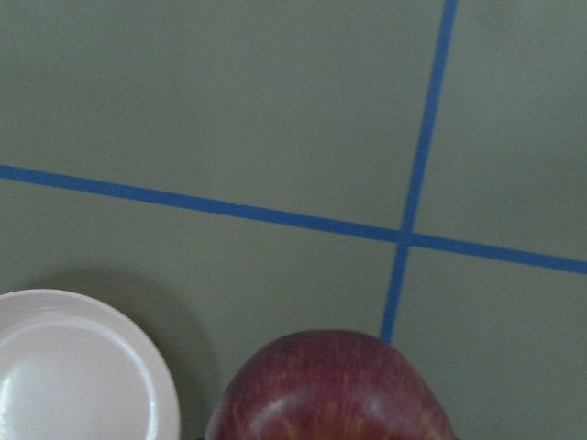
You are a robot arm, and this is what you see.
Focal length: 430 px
point (209, 74) depth (from camera): 32.8 cm
point-to-point distance point (345, 272)–point (366, 164): 8.6 cm
est. distance point (237, 322) to point (138, 91): 19.4 cm
point (366, 164) depth from viewpoint: 33.2 cm
